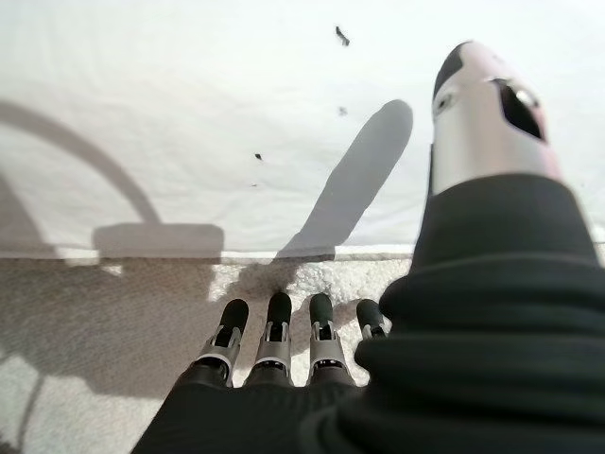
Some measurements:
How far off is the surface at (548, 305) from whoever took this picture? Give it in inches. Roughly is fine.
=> 2 inches
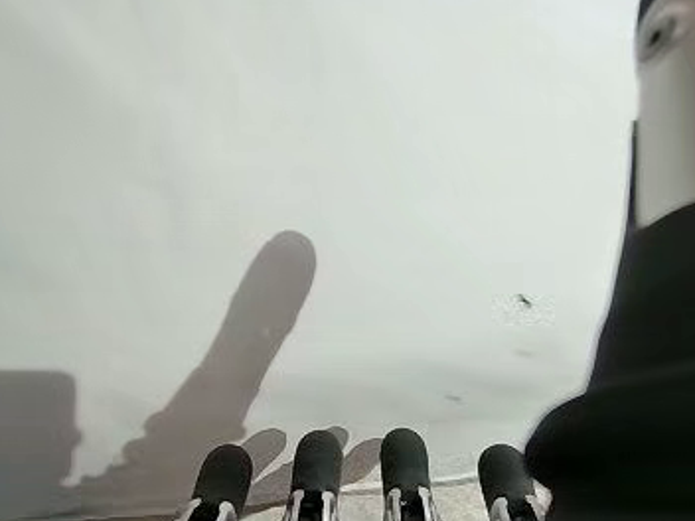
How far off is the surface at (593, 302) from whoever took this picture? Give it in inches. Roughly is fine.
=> 8 inches
